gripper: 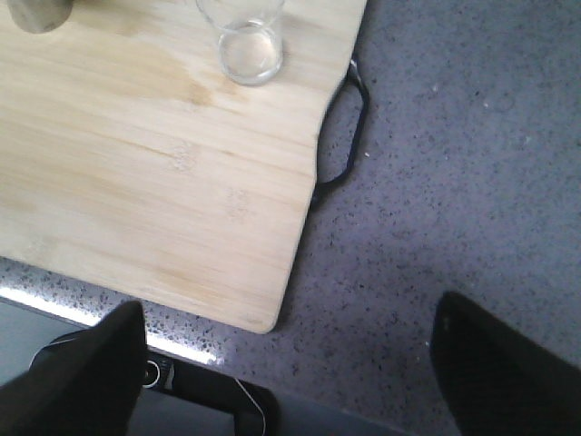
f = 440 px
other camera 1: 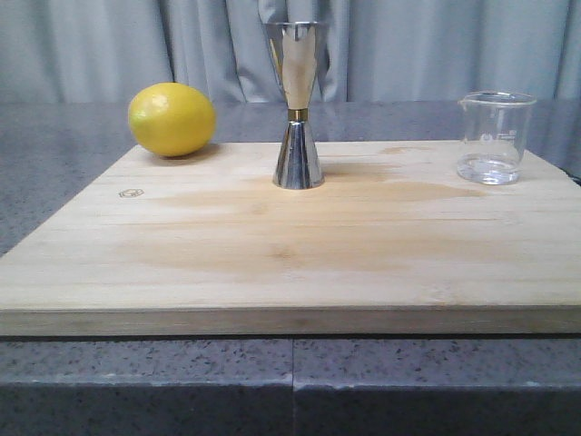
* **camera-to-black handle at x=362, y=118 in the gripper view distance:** 30.3 centimeters
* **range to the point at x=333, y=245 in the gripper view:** 28.9 centimeters
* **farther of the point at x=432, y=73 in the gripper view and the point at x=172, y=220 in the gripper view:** the point at x=432, y=73 in the gripper view
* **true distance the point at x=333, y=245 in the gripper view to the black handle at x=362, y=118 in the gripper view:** 8.9 centimeters
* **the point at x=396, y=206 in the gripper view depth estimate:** 29.7 centimeters
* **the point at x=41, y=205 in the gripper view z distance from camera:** 27.2 centimeters
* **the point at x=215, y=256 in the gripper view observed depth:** 26.7 centimeters
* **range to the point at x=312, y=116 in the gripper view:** 29.1 centimeters
